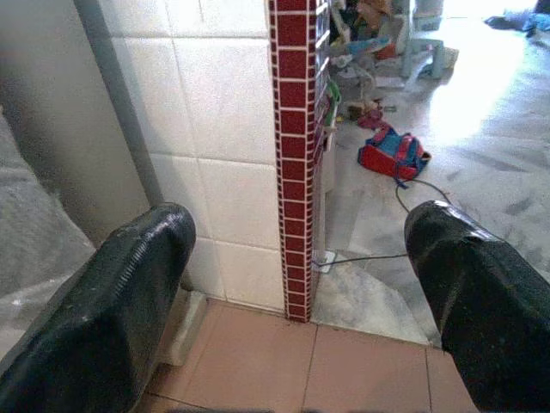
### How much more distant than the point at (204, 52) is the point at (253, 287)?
Estimated 35 cm.

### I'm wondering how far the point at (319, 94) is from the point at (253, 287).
Just about 54 cm.

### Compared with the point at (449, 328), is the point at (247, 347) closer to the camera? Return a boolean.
False

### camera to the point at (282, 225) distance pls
That's 78 cm.

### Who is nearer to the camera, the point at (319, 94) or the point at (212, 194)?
Closer: the point at (319, 94)

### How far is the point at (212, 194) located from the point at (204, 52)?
Around 30 cm, point to point.

